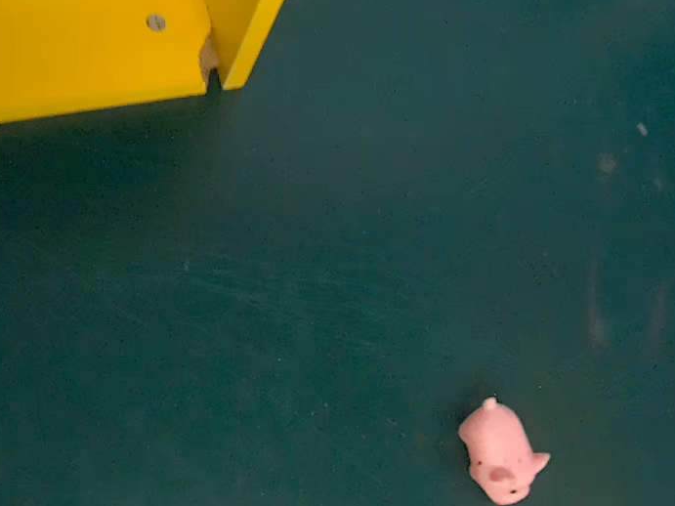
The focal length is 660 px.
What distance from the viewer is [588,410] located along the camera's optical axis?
0.385m

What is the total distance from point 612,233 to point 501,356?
4.47 inches

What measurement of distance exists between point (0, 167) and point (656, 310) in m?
0.378

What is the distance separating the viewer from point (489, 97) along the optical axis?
40.7 centimetres

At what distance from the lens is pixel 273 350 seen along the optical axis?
1.058 ft

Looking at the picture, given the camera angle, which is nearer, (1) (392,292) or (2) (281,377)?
(2) (281,377)

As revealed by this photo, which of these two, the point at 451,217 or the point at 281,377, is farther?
the point at 451,217

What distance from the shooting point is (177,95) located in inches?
12.93

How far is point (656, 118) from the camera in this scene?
45.8 cm

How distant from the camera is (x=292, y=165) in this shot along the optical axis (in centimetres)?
34.7

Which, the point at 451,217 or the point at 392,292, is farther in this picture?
the point at 451,217

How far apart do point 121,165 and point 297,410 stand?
0.459ft

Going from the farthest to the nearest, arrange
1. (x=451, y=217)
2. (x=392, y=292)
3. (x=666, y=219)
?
(x=666, y=219) → (x=451, y=217) → (x=392, y=292)

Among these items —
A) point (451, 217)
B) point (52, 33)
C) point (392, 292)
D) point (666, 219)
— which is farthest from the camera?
point (666, 219)

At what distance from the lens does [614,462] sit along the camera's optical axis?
38.5 centimetres

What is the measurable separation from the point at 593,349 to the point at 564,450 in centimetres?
5.8

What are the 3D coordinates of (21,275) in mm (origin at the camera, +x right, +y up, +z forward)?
(-142, -10, 285)

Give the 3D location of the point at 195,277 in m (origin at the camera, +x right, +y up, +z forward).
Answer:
(-0.070, -0.011, 0.315)

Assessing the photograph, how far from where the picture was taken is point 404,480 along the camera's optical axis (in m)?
0.335

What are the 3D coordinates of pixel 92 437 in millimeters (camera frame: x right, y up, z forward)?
(-108, -74, 283)

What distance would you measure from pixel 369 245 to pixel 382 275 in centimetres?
1.6

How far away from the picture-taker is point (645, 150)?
0.447 metres

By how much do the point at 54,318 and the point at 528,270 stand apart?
0.258 metres
